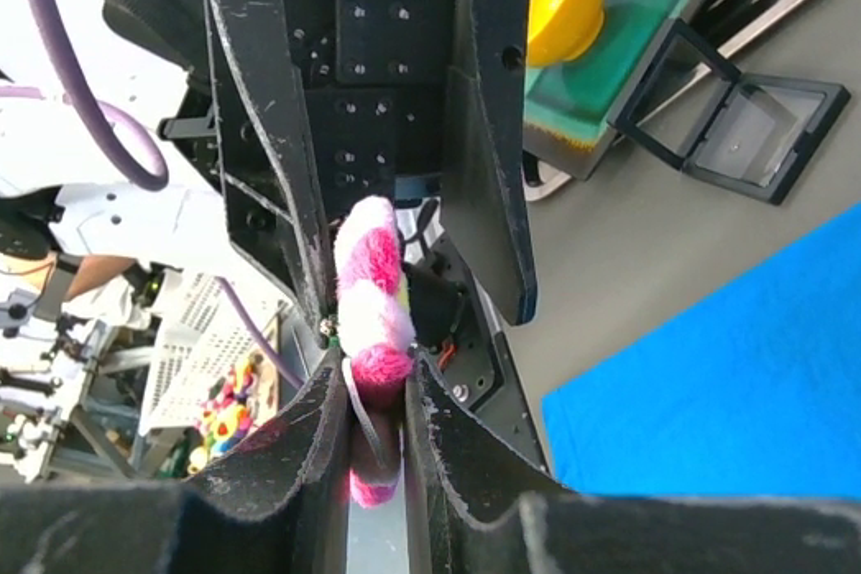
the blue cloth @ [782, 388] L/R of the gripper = Right.
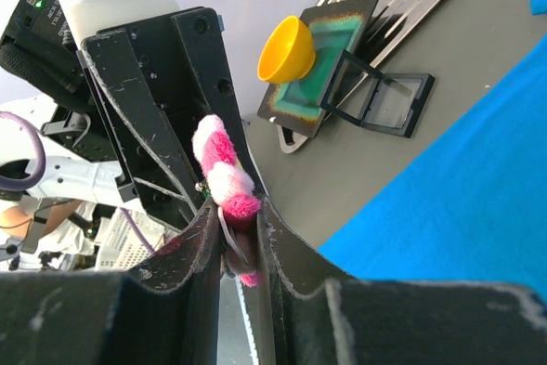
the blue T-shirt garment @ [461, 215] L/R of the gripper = Right.
